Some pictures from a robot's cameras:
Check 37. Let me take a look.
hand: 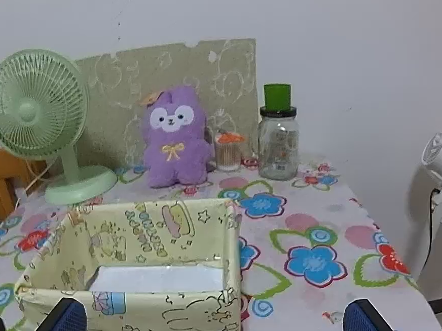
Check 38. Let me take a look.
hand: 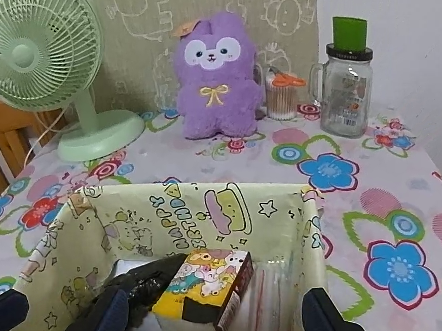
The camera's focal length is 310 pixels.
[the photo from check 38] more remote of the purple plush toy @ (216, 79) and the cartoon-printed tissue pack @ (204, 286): The purple plush toy.
